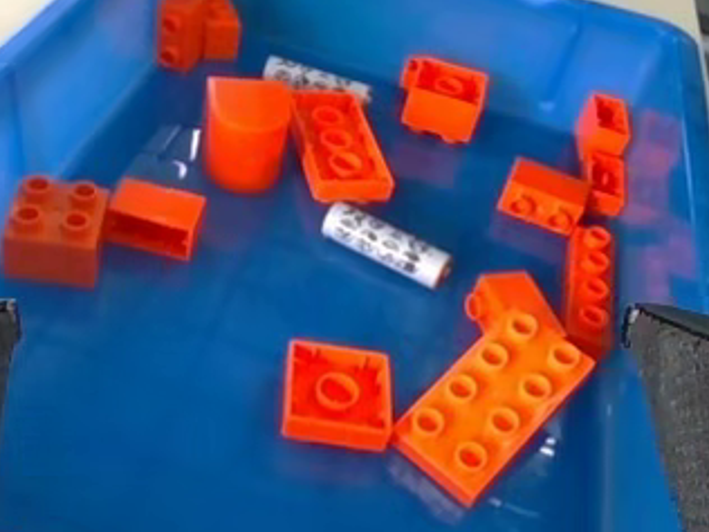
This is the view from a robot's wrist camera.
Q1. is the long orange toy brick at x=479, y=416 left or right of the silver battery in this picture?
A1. right

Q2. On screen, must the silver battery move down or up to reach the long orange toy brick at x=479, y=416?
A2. down

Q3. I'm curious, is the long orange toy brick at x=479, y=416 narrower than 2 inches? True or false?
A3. true

